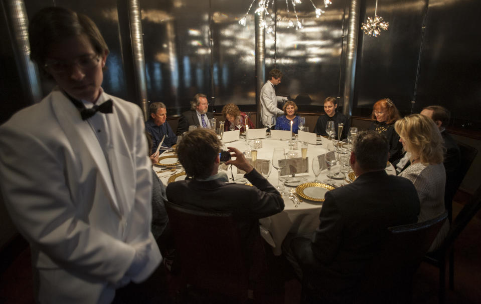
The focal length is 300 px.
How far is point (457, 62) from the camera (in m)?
2.826
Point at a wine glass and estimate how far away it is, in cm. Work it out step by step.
Position in the image: (279, 166)
Edges: (278, 147), (281, 194)
Size in the image = √((281 − 278)² + (194 − 147)²) = 47 px
Real size ≈ 25.4 cm
Depth = focal length × real size ÷ size in the image = 300 × 25.4 ÷ 47 = 162.1 cm
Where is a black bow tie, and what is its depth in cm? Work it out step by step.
Position in the image: (91, 110)
Edges: (65, 95), (112, 110)
Size in the image = √((112 − 65)² + (110 − 95)²) = 49 px
Real size ≈ 12.2 cm
Depth = focal length × real size ÷ size in the image = 300 × 12.2 ÷ 49 = 74.7 cm
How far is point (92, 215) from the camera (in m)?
0.737
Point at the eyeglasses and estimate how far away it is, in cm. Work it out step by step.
Position in the image: (77, 61)
Edges: (44, 67), (100, 60)
Size in the image = √((100 − 44)² + (67 − 60)²) = 56 px
Real size ≈ 13.5 cm
Depth = focal length × real size ÷ size in the image = 300 × 13.5 ÷ 56 = 72.3 cm
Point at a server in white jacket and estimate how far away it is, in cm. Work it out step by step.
Position in the image: (271, 98)
Edges: (267, 125), (274, 68)
Size in the image = √((274 − 267)² + (125 − 68)²) = 57 px
Real size ≈ 78.2 cm
Depth = focal length × real size ÷ size in the image = 300 × 78.2 ÷ 57 = 411.6 cm
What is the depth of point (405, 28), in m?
3.556
